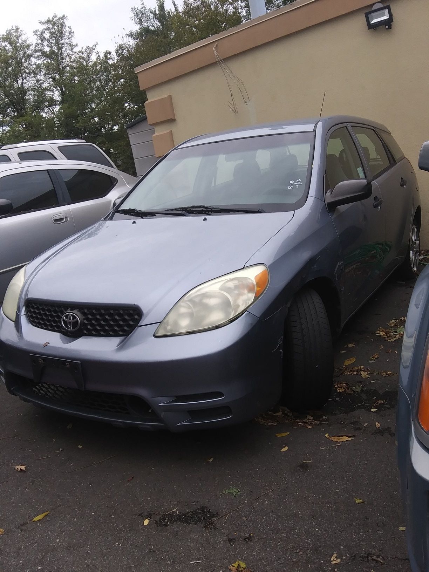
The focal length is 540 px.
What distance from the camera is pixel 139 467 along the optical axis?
2.69m

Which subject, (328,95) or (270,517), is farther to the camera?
(328,95)

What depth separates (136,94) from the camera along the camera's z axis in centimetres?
4362

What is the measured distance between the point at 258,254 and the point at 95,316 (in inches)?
33.3

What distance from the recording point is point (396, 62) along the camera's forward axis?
21.1 ft

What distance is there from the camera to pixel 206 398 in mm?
2436

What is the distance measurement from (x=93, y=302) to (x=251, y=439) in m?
1.09

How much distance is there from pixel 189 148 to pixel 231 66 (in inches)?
163

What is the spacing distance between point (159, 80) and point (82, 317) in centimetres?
688

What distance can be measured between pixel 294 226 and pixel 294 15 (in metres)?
5.15

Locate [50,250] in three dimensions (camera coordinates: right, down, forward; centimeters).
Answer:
(-104, -23, 346)

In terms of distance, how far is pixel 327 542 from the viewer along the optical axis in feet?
6.71

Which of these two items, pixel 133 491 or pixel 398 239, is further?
pixel 398 239

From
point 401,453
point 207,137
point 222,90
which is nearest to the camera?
point 401,453

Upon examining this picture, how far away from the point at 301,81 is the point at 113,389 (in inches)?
232

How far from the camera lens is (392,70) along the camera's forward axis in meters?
6.49

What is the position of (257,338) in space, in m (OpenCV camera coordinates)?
(0.19, 0.24, 2.46)

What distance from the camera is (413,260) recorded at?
541 centimetres

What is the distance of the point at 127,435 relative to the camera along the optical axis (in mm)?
2996

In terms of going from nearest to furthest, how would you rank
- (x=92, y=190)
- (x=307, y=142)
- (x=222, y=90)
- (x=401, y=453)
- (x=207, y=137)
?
(x=401, y=453) < (x=307, y=142) < (x=207, y=137) < (x=92, y=190) < (x=222, y=90)

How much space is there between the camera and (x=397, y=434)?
1.60 m

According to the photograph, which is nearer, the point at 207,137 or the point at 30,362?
the point at 30,362

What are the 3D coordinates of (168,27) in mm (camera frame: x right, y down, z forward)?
(-4161, -23334, 49000)
